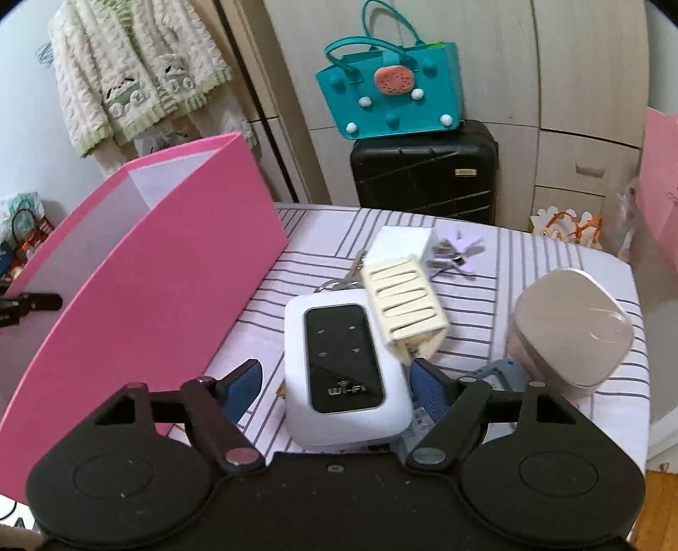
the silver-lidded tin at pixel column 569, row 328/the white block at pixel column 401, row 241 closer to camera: The silver-lidded tin
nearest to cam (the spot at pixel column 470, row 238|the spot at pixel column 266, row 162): The spot at pixel column 470, row 238
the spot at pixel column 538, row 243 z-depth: 212 mm
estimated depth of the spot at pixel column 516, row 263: 204 mm
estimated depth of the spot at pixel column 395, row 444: 137 mm
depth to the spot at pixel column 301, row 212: 307 mm
